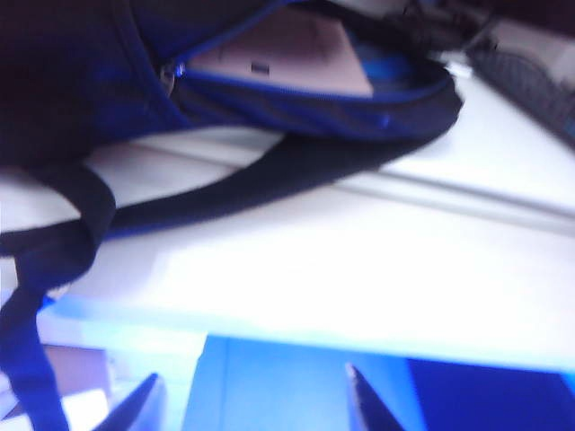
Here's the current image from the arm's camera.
| the book at pixel [283, 54] range from camera | 15 in. |
| Up/down (gripper camera) from the gripper's centerline to the book at pixel [283, 54] | Up. |
